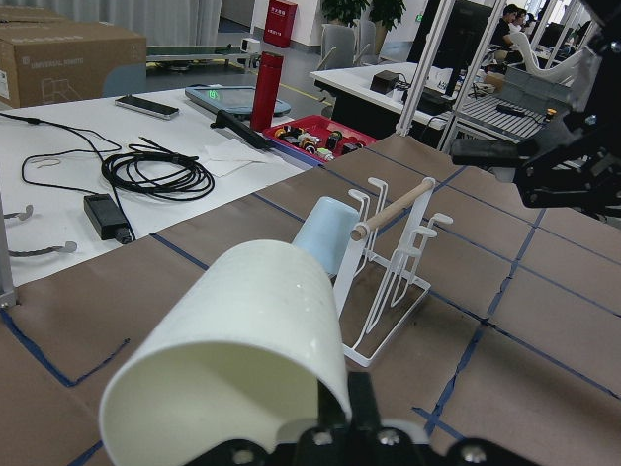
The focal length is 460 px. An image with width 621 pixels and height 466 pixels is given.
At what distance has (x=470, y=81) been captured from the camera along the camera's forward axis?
182.9cm

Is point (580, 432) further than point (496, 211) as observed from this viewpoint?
No

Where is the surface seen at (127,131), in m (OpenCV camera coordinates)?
(-0.463, -0.257, 1.165)

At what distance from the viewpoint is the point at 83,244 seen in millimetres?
762

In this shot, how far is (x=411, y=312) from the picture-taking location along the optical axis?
0.691 meters

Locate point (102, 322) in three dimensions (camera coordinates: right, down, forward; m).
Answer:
(-0.244, 0.105, 0.540)

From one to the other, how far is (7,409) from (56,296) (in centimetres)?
15.7

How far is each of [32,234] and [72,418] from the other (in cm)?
42.9

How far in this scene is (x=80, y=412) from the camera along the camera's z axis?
0.441m

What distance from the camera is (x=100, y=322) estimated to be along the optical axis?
0.539 meters

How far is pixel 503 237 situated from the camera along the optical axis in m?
0.982

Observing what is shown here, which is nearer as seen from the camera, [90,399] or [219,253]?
[90,399]

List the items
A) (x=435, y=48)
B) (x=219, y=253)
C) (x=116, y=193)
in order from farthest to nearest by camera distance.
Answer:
(x=435, y=48)
(x=116, y=193)
(x=219, y=253)

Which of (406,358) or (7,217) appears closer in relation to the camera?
(406,358)

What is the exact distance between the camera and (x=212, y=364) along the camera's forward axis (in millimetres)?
177

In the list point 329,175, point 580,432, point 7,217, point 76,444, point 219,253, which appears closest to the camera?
point 76,444

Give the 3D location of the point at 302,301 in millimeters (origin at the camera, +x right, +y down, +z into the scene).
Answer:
(-3, 23, 153)

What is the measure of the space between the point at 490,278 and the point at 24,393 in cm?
72.2

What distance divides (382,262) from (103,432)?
66.7 centimetres

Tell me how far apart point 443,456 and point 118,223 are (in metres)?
0.768

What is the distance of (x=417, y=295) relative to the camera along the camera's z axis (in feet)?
2.400

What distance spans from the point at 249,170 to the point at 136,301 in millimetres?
612

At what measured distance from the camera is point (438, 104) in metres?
2.017
